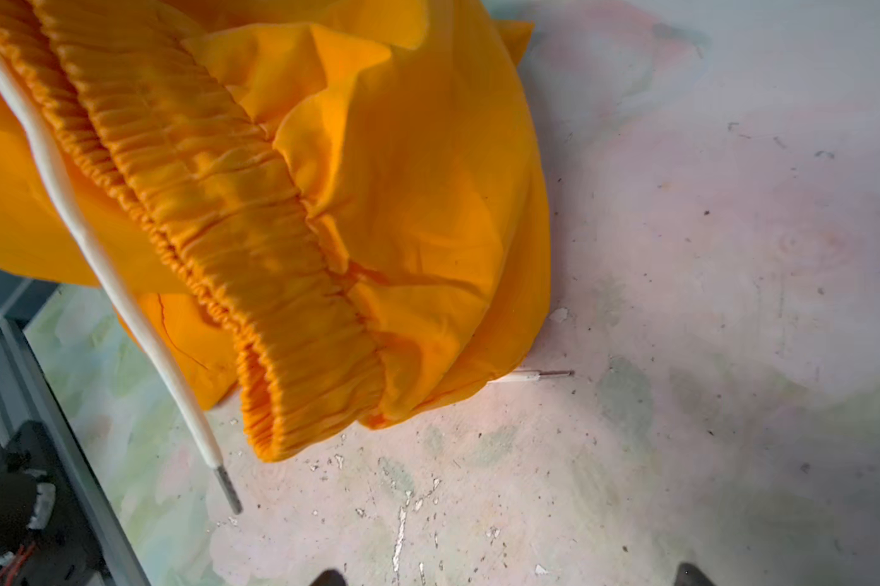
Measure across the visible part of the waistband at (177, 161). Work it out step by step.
Physical size ≈ 4.4 cm
Edge pixels: (118, 202), (248, 115)
Size in the image = √((248 − 118)² + (202 − 115)²) = 156 px
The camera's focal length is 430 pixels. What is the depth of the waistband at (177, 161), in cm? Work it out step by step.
Distance = focal length × physical size ÷ size in the image = 430 × 4.4 ÷ 156 = 12.1 cm
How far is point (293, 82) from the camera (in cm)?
14.4
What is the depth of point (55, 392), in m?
0.430
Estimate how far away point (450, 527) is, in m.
0.245
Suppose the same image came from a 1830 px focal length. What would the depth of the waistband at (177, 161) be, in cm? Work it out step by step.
Distance = focal length × physical size ÷ size in the image = 1830 × 4.4 ÷ 156 = 51.6 cm
